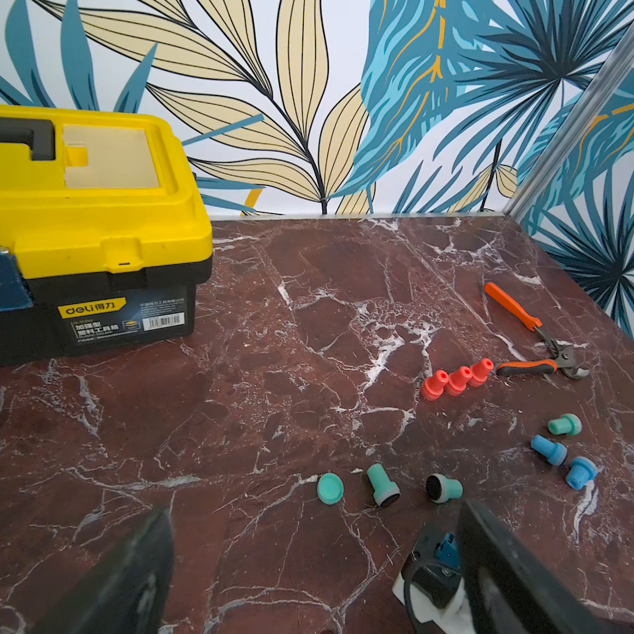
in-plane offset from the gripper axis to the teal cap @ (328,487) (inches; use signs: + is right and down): [0.5, 8.7]
